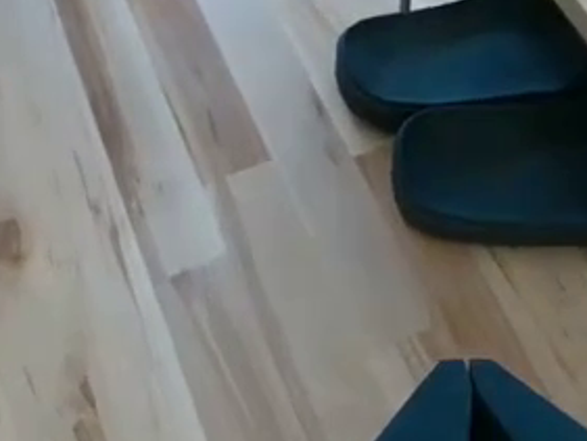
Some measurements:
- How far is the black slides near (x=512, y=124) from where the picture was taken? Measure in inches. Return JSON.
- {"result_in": 15.0}
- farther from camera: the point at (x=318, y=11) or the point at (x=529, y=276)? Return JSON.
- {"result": "point at (x=318, y=11)"}
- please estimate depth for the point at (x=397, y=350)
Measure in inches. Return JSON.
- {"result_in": 13.5}
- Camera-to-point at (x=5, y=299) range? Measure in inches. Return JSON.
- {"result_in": 15.2}
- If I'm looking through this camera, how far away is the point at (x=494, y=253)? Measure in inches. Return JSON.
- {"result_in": 14.3}
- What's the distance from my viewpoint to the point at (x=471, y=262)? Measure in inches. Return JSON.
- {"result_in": 14.3}
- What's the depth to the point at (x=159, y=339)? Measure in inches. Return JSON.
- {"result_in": 14.3}
